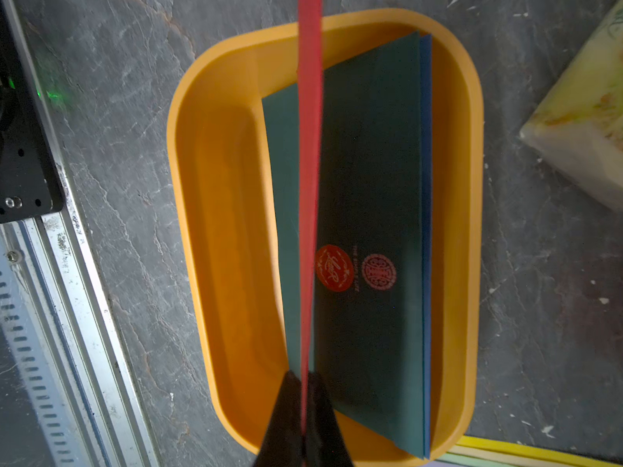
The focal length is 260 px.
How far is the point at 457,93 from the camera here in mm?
132

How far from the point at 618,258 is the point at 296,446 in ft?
0.851

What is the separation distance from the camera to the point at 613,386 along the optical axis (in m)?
0.209

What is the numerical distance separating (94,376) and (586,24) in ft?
1.587

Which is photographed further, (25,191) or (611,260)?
(25,191)

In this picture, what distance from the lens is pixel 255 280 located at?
0.220 metres

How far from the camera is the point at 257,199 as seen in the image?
0.692 ft

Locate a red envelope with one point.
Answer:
[309, 162]

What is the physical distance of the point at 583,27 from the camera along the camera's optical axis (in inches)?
6.60

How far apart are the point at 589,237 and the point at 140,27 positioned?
0.362 m

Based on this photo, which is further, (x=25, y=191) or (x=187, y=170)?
(x=25, y=191)

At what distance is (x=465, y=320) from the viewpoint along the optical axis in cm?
14.6

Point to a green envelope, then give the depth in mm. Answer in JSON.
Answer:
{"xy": [372, 162], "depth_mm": 140}

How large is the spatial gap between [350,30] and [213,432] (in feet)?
1.090

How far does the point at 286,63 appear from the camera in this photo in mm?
157

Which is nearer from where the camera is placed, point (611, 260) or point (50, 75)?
point (611, 260)

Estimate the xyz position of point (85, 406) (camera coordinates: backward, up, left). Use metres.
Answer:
(-0.275, -0.172, 0.240)

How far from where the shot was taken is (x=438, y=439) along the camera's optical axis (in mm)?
162

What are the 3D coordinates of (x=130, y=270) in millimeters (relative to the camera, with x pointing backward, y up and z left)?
(-239, -32, 167)
